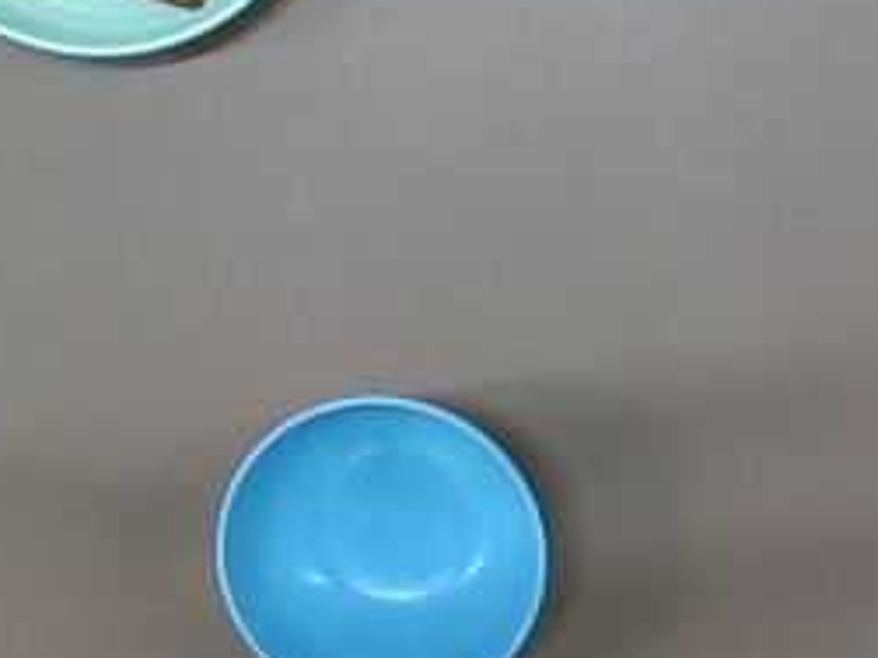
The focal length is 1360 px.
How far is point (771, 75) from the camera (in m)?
0.561
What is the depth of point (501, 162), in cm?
57.3
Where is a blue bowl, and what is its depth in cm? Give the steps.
Location: (376, 530)
Edge pixels: (218, 554), (543, 554)
Size in the image = 543 - 218 = 325 px
Actual size ≈ 13.6 cm
Depth = focal length * actual size / size in the image = 1360 * 13.6 / 325 = 56.9 cm
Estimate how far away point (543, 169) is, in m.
0.573
